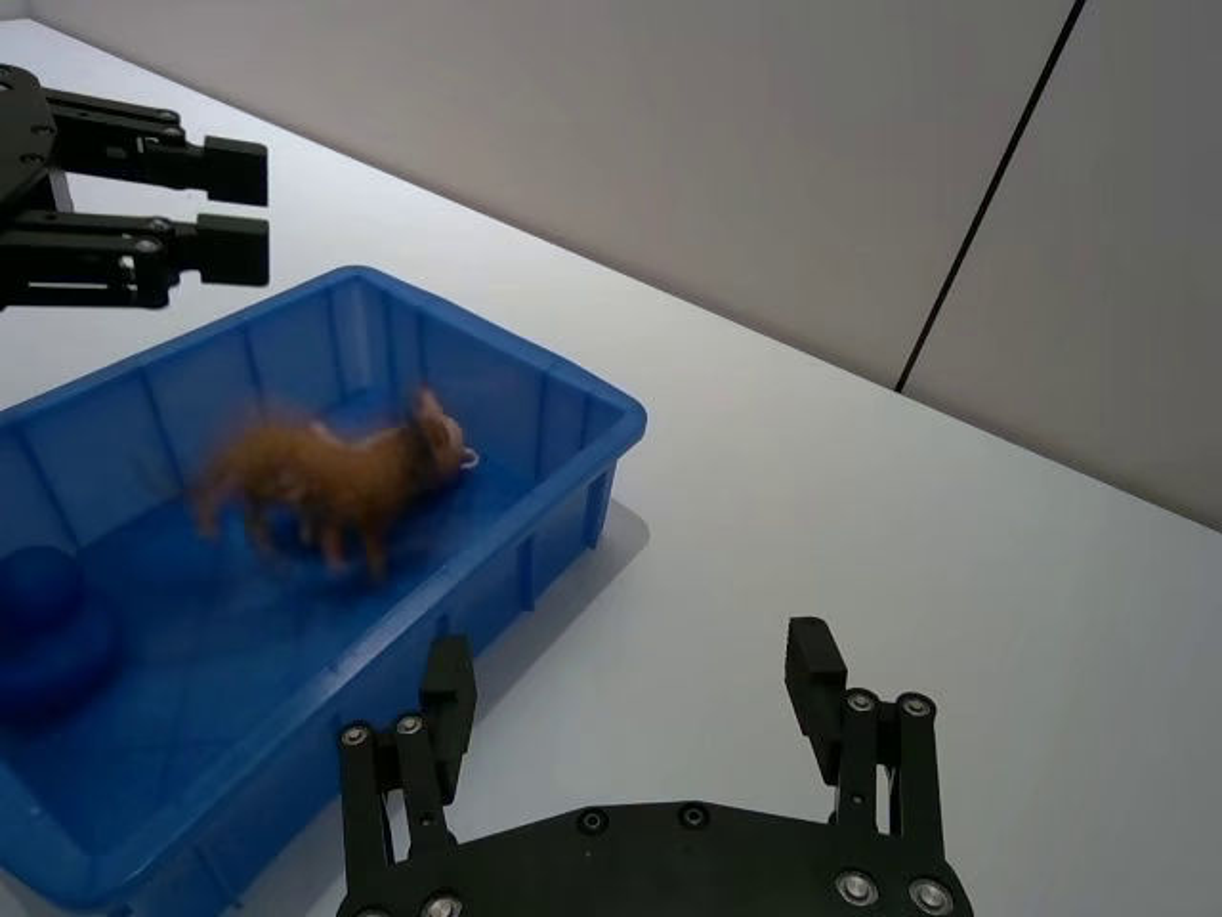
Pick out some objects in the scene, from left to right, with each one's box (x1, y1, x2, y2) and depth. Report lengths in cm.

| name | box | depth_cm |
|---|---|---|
| blue plastic bin | [0, 267, 645, 917] | 25.5 |
| blue round object | [0, 600, 120, 724] | 24.0 |
| brown toy animal | [195, 392, 477, 579] | 31.6 |

